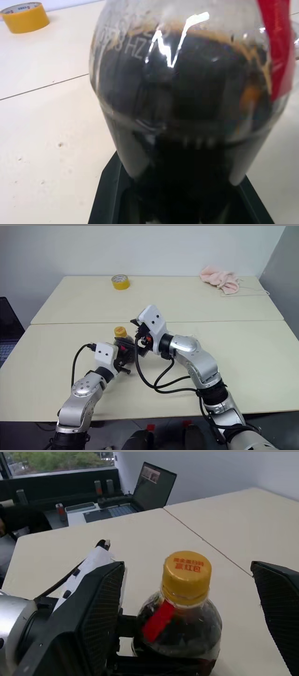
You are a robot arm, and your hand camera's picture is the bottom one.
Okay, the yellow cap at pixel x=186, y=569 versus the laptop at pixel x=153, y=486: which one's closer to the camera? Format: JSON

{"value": "yellow cap"}

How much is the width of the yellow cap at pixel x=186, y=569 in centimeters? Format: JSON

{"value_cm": 2.5}

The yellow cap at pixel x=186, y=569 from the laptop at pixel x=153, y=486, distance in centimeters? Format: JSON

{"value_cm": 85.5}

